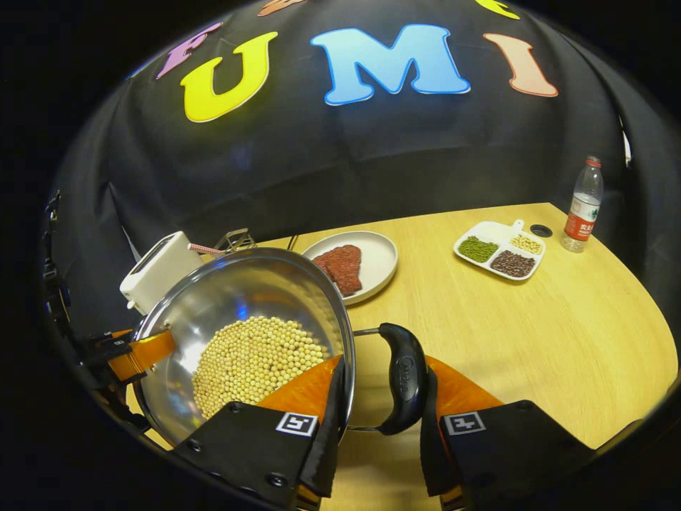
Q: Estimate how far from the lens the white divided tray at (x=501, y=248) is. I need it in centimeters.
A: 34.5 cm
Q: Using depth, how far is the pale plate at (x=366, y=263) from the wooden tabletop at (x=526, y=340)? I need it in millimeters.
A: 319 mm
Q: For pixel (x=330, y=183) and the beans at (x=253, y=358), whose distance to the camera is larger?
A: pixel (x=330, y=183)
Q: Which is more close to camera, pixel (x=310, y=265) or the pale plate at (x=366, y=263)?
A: pixel (x=310, y=265)
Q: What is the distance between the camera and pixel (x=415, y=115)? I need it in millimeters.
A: 422 mm
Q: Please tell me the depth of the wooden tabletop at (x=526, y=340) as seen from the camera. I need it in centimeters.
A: 20.4 cm
